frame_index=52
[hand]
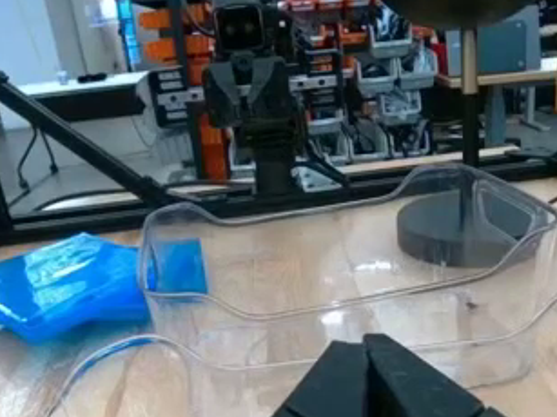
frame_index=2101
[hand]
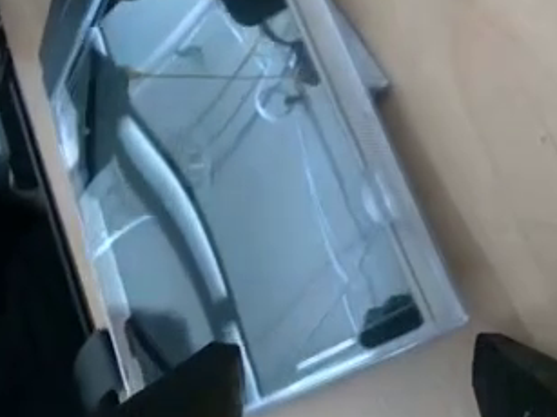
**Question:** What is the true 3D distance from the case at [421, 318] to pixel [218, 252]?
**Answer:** Just about 2.7 in.

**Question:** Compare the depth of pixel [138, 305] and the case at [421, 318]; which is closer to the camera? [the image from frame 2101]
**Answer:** the case at [421, 318]

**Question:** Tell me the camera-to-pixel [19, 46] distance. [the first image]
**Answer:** It's 189.4 in away.

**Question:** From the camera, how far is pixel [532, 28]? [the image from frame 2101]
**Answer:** Its depth is about 3.7 in.

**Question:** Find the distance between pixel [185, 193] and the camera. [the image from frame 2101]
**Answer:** It's 6.9 in away.

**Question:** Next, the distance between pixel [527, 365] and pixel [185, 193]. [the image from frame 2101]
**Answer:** I'd say 4.5 in.

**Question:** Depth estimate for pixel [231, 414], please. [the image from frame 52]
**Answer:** The depth is 14.6 in.

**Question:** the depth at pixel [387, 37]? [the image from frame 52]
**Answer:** Somewhere near 87.9 in.

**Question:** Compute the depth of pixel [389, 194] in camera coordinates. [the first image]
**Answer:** I'd estimate 27.7 in.

